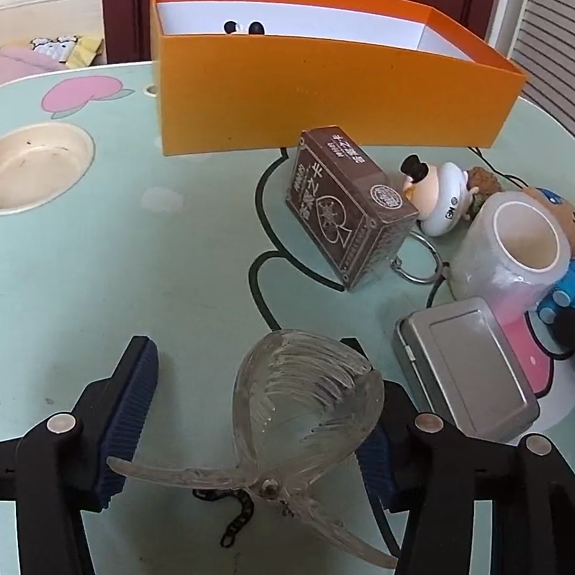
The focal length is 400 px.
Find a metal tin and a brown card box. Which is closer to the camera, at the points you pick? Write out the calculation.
Metal tin: at (468, 369), depth ≈ 10.9 cm
Brown card box: at (346, 209), depth ≈ 13.8 cm
Compare the depths: 10.9 < 13.8
Closer to the camera: metal tin
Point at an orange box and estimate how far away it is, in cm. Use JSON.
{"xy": [334, 100], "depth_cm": 19.0}
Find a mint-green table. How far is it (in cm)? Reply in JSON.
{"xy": [52, 299], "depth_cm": 13.8}
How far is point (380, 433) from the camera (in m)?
0.071
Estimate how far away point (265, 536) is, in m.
0.092
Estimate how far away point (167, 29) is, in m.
0.249
